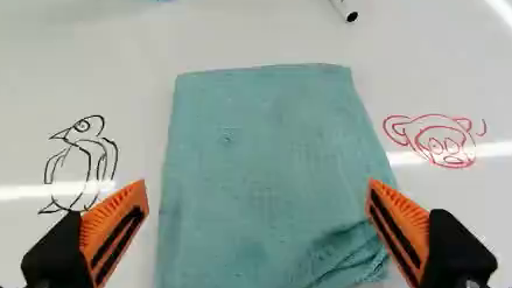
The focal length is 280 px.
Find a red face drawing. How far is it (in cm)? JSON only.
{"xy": [441, 138], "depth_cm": 28.0}
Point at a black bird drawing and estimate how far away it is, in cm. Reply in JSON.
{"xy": [83, 166], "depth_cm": 27.2}
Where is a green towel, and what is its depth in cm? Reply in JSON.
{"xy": [274, 149], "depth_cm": 25.9}
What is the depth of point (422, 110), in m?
0.301
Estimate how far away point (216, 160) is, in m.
0.254
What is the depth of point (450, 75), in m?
0.330
